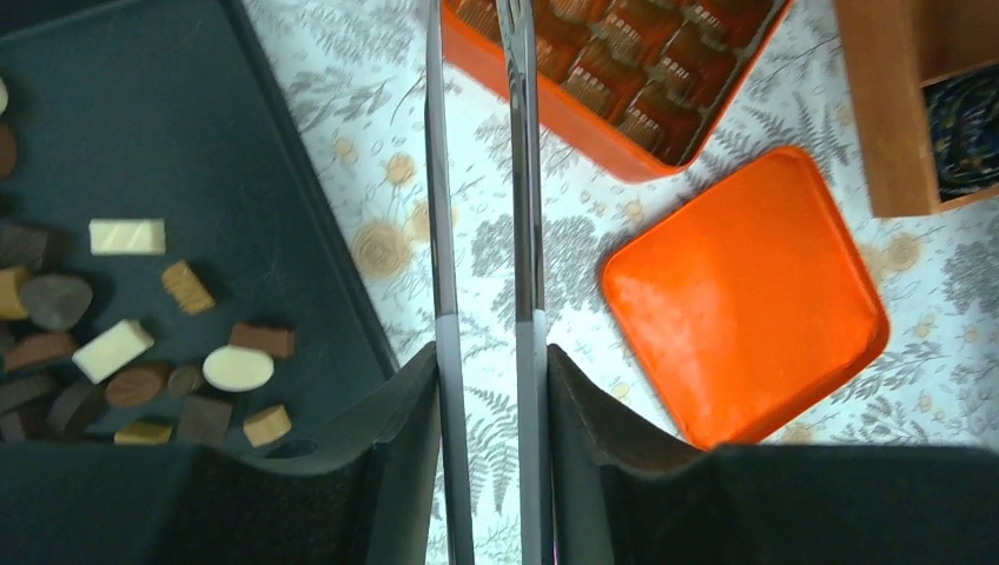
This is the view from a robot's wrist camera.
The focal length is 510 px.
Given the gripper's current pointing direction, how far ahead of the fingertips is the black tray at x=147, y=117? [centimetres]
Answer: Estimated 19.6 centimetres.
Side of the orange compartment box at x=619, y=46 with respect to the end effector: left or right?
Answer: Right.
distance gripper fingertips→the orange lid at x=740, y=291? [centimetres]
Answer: roughly 29.0 centimetres
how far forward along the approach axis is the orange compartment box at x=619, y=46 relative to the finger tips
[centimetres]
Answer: Approx. 25.0 centimetres.
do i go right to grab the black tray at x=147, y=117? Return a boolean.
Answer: False
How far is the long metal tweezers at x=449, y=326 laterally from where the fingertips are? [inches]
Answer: It comes to 0.4 inches left.
